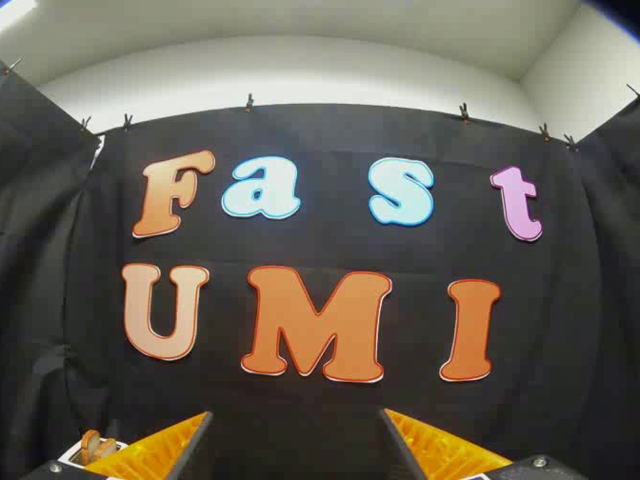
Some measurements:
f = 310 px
distance camera the toast rack at (x=94, y=448)
Answer:
0.346 meters
distance camera the point at (x=439, y=378)
Answer:
0.656 meters
distance camera the point at (x=250, y=70)
Answer:
1.090 meters
distance camera the point at (x=428, y=233)
Answer:
0.783 meters
